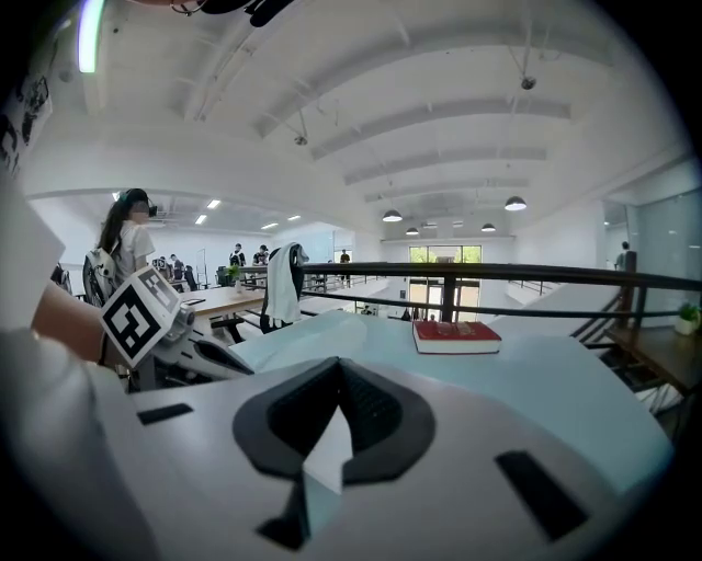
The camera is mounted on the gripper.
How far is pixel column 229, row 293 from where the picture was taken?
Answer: around 149.8 centimeters
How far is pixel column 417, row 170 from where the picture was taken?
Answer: around 368.1 centimeters
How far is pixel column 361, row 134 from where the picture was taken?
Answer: around 269.7 centimeters
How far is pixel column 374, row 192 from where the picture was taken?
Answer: around 501.1 centimeters
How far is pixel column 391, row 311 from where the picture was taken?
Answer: around 745.4 centimeters
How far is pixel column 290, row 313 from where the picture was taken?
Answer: around 90.7 centimeters
